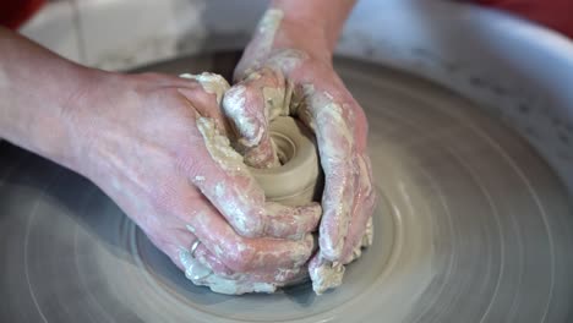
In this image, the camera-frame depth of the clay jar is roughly 96.9 cm.
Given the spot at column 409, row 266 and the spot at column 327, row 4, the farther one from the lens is the spot at column 327, row 4.
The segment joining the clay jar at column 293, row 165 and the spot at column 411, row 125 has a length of 28.5 cm.
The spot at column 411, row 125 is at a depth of 121.6 cm.
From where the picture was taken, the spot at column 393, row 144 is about 118.1 cm away.
